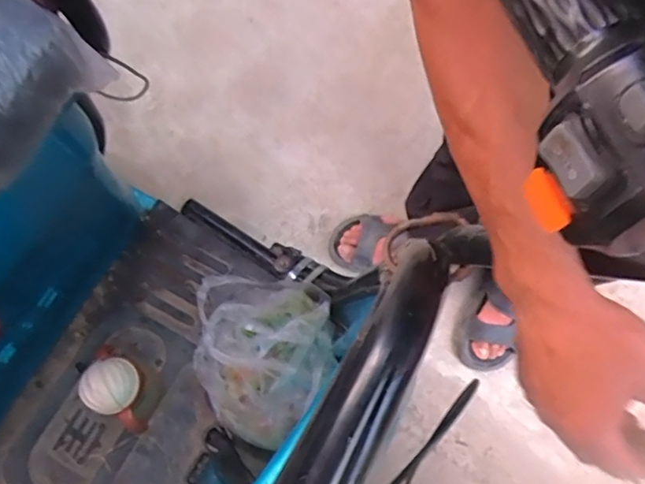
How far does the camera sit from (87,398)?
2.166 ft

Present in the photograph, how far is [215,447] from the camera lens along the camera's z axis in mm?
797

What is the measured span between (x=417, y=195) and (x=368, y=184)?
5.92 inches

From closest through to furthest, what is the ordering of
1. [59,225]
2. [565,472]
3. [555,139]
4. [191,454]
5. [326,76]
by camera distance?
[555,139], [59,225], [191,454], [565,472], [326,76]

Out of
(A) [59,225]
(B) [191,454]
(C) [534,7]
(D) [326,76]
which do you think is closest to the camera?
(C) [534,7]

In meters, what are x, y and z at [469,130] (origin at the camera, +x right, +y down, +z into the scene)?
(0.093, -0.071, 0.343)

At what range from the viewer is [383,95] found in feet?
3.754

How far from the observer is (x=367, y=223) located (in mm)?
1102

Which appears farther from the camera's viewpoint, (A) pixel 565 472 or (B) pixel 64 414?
(A) pixel 565 472

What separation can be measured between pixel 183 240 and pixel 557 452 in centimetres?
82.8

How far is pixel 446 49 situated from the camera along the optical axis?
0.347 metres

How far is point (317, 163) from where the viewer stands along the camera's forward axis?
117.1 cm

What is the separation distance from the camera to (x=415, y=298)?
0.351 metres

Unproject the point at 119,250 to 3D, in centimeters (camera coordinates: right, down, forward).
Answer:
(-33.2, 1.3, 87.1)

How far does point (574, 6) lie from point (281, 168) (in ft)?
3.322

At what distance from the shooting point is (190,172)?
1183 mm

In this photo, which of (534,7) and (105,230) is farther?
(105,230)

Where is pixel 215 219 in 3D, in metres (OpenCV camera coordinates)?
(-0.187, -0.039, 0.933)

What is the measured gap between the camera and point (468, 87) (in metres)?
0.341

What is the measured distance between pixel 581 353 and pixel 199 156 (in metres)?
0.999

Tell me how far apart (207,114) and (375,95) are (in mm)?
378

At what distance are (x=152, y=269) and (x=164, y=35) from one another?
0.654 meters
